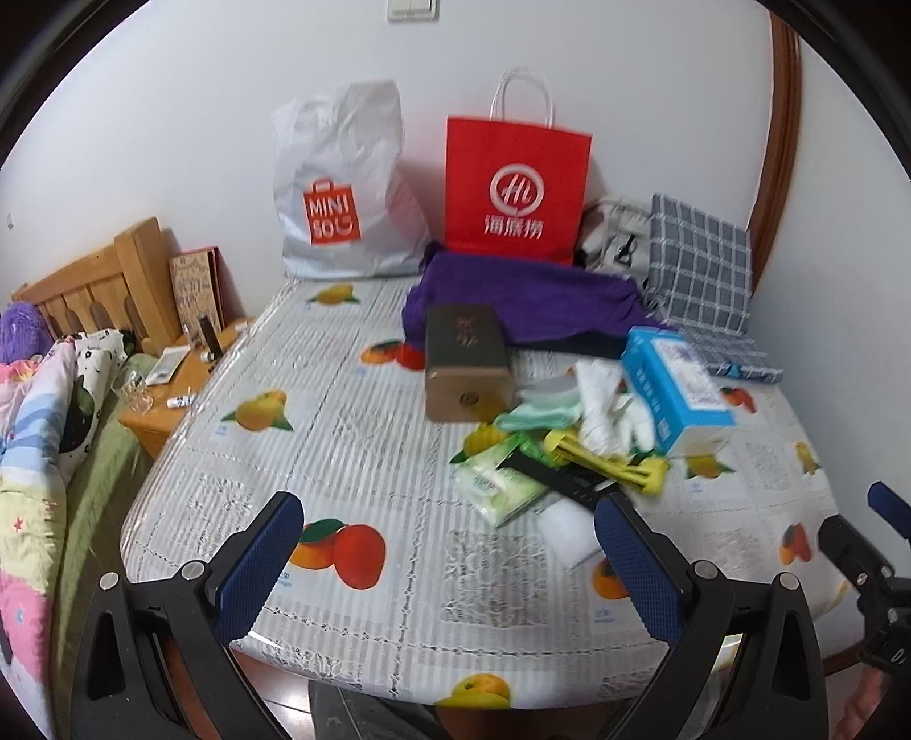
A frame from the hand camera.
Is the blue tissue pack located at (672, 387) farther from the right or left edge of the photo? left
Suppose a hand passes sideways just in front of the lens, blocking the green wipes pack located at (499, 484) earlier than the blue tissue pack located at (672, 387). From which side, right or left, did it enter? left
